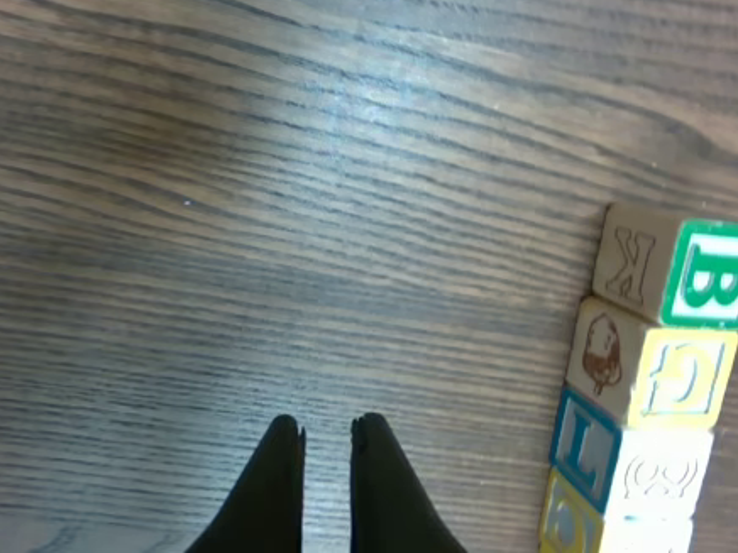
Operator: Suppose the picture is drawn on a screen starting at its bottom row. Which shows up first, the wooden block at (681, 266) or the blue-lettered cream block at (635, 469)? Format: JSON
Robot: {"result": "the blue-lettered cream block"}
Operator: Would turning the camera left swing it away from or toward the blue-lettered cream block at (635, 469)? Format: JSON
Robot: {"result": "away from"}
